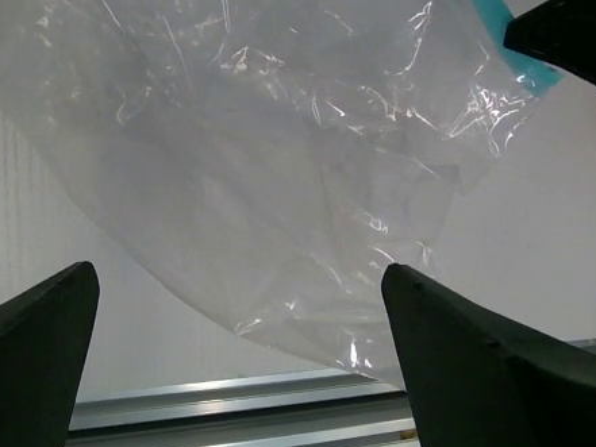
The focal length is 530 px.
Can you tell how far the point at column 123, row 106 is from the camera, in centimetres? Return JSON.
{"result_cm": 24.6}
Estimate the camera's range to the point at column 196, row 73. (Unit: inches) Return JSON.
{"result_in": 10.0}
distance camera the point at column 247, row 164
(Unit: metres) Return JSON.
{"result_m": 0.276}
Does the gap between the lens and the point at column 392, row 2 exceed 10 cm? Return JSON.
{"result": true}
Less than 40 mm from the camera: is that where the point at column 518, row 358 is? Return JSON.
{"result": false}
